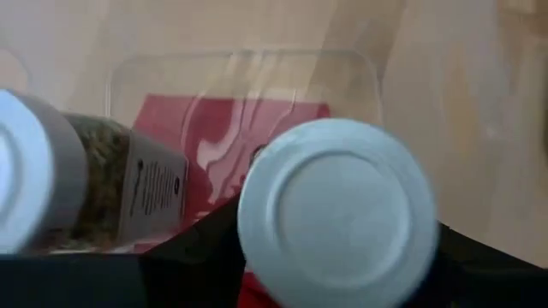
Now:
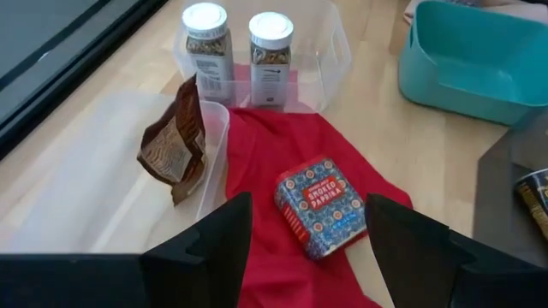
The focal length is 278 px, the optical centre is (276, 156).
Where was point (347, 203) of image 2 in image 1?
out of view
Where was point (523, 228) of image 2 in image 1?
out of view
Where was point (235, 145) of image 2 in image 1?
out of view
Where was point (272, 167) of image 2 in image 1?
out of view
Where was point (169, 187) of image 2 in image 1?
out of view
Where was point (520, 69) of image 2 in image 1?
out of view
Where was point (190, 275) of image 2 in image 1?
on the gripper
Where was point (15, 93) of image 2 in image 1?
out of view
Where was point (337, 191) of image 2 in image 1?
out of view
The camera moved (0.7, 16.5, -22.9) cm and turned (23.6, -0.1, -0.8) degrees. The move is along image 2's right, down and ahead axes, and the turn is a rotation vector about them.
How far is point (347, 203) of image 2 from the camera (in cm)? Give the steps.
Same point in image 1: out of view, so can't triangulate
Estimated depth ≈ 25.3 cm
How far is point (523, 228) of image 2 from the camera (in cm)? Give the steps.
Same point in image 1: out of view, so can't triangulate
Estimated depth ≈ 30.4 cm
